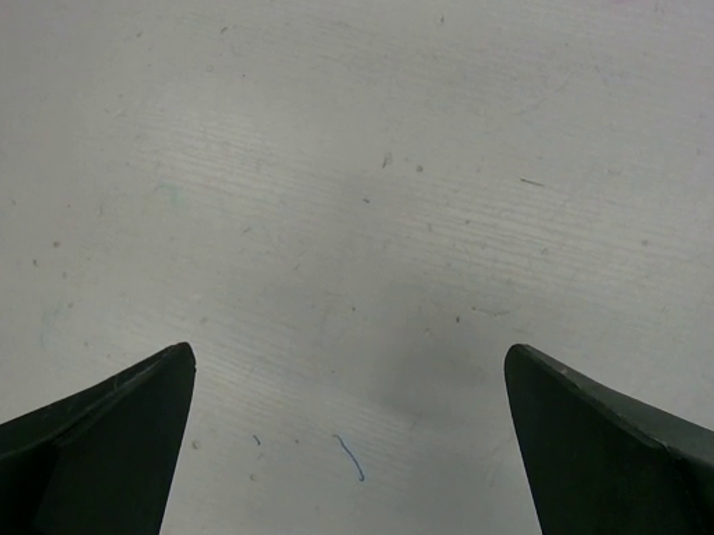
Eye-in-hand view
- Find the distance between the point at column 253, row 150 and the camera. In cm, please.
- Maybe 26 centimetres.
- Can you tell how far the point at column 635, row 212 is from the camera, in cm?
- The camera is 23 centimetres from the point at column 635, row 212.
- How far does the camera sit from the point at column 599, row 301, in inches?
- Maybe 9 inches.
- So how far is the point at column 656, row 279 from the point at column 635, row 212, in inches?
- About 1 inch apart.
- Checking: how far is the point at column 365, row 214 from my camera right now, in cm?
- 25 centimetres, roughly.
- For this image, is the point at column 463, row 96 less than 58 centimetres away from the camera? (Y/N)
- Y
